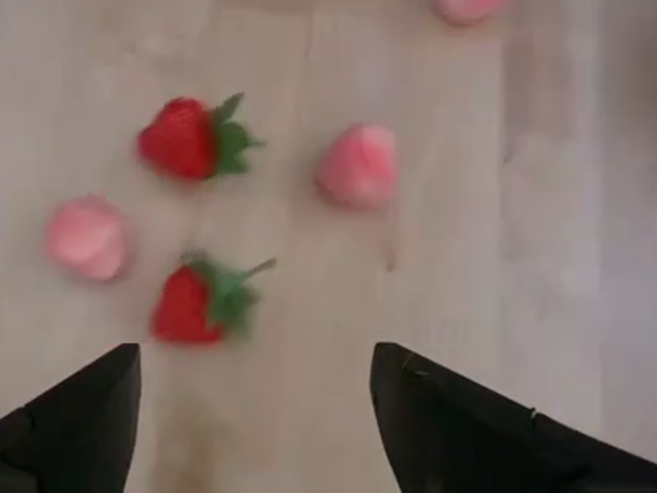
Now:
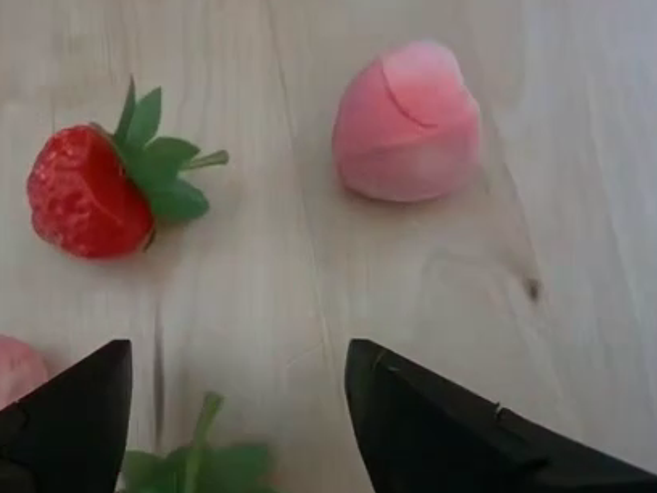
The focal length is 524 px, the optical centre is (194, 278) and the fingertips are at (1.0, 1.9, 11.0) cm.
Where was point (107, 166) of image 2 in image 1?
[204, 130]
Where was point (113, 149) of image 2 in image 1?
[210, 121]
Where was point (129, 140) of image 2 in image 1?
[219, 120]
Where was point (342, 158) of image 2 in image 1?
[324, 171]
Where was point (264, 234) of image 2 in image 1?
[268, 194]
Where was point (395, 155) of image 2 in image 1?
[353, 179]
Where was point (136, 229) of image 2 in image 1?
[207, 169]
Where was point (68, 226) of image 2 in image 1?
[176, 154]
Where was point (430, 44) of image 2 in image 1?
[386, 130]
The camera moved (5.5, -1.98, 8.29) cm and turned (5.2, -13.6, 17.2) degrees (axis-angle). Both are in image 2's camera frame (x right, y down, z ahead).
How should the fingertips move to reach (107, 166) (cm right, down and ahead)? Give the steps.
Match in image 1: (204, 130)
Lens distortion: small
Corrected for the turn = (204, 130) rotated by (-5.2, 13.6, -17.2) degrees = (290, 162)
Disparity in x = 290 - 107 = 183 px
Pixels from centre = 290 - 194 = 96 px
Depth = (focal length * move right - pixels from centre * move ahead) / disparity = (524 * 5.5 - 96 * 8.29) / 183 = (2882 - 795.84) / 183 = 2086.16 / 183 = 11.4 cm
Right of the camera = (x - centre x) * depth / focal length = (107 - 194) * 11.4 / 524 = -1.9 cm
Down from the camera = (y - centre y) * depth / focal length = (166 - 278) * 11.4 / 524 = -2.4 cm
From the fingertips = (right, down, depth) - fingertips = (-1.9, -2.4, 11.4) - (1.0, 1.9, 11.0) = (-2.9, -4.3, 0.4) cm
Between the fingers? no
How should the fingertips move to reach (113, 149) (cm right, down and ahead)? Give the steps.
Match in image 1: (210, 121)
Lens distortion: small
Corrected for the turn = (210, 121) rotated by (-5.2, 13.6, -17.2) degrees = (293, 151)
Disparity in x = 293 - 113 = 180 px
Pixels from centre = 293 - 194 = 99 px
Depth = (focal length * move right - pixels from centre * move ahead) / disparity = (524 * 5.5 - 99 * 8.29) / 180 = (2882 - 820.71) / 180 = 2061.29 / 180 = 11.5 cm
Right of the camera = (x - centre x) * depth / focal length = (113 - 194) * 11.5 / 524 = -1.8 cm
Down from the camera = (y - centre y) * depth / focal length = (149 - 278) * 11.5 / 524 = -2.8 cm
From the fingertips = (right, down, depth) - fingertips = (-1.8, -2.8, 11.5) - (1.0, 1.9, 11.0) = (-2.8, -4.7, 0.5) cm
Between the fingers? no
